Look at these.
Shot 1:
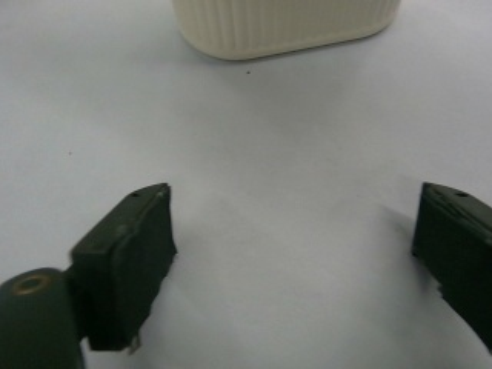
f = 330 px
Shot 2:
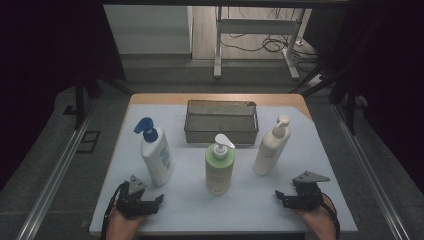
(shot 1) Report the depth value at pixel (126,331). Relative to the camera, pixel (126,331) sits at a depth of 66 millimeters.
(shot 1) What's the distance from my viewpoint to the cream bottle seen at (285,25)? The cream bottle seen at (285,25) has a depth from the camera of 128 millimeters.
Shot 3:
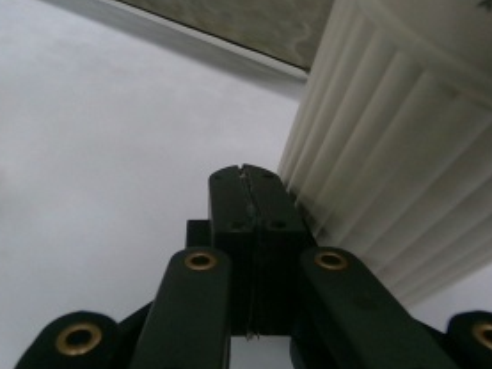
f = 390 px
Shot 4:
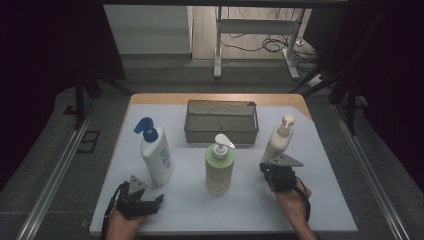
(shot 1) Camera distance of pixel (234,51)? Pixel (234,51) has a depth from the camera of 134 millimeters.
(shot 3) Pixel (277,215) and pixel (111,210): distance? As the crow flies, pixel (277,215) to pixel (111,210) is 92 millimeters.
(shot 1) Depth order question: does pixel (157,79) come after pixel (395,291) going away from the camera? Yes.
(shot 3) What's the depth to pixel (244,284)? Along the camera's viewing axis, pixel (244,284) is 84 millimeters out.
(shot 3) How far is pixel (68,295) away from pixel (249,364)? Straight-line distance, pixel (68,295) to pixel (249,364): 69 millimeters.
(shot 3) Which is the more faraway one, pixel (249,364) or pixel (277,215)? From the camera's viewpoint, the farther of pixel (249,364) and pixel (277,215) is pixel (249,364).
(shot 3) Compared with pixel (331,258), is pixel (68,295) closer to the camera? No.
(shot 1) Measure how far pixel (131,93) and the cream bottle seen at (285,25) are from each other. Measured in 3D, the distance from pixel (131,93) to the cream bottle seen at (285,25) is 66 millimeters.
